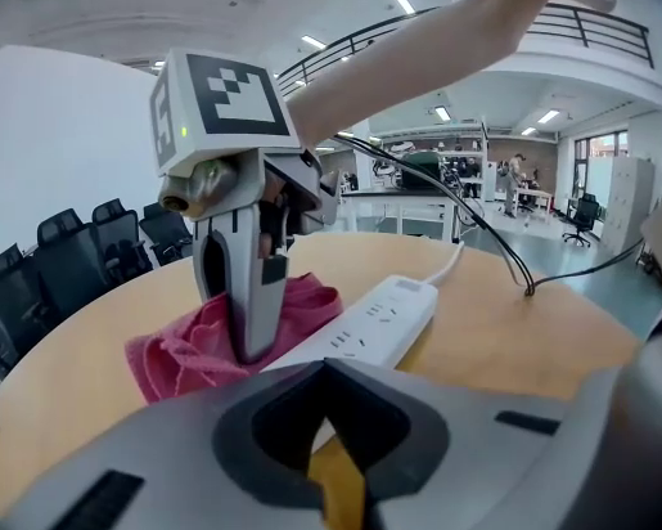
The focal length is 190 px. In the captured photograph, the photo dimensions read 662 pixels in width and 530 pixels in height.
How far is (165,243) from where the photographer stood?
5.764ft

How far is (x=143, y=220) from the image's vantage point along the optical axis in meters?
1.606

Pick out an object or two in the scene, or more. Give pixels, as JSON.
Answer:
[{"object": "cloth", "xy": [189, 353]}, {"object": "strip", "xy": [373, 322]}]

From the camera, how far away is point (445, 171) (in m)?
1.106

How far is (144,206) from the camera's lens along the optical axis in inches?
64.61

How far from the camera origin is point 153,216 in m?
1.693
